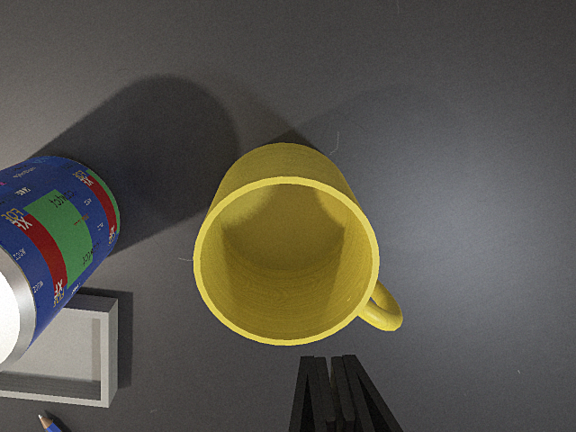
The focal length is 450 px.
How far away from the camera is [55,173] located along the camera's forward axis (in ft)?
0.758

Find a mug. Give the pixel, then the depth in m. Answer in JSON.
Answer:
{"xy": [290, 250], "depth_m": 0.279}

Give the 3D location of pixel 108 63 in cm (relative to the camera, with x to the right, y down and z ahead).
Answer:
(-9.9, -8.4, 24.3)

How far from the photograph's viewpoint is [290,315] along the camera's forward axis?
234 mm

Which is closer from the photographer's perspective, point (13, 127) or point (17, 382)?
point (13, 127)

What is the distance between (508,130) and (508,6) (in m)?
0.065

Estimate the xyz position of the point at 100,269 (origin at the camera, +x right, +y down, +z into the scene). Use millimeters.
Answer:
(-121, 34, 284)

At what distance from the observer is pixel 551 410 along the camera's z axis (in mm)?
329

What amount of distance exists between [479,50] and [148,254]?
0.225 meters

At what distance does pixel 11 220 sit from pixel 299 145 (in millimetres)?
149

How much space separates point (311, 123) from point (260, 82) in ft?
0.121

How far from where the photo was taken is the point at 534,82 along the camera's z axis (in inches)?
9.96

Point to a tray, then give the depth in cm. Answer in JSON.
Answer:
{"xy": [65, 358], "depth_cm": 30.3}

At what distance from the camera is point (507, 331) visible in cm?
30.6

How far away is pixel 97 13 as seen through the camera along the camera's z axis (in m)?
0.235

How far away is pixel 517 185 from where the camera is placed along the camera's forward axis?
27.3 centimetres

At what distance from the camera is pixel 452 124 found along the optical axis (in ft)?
0.852
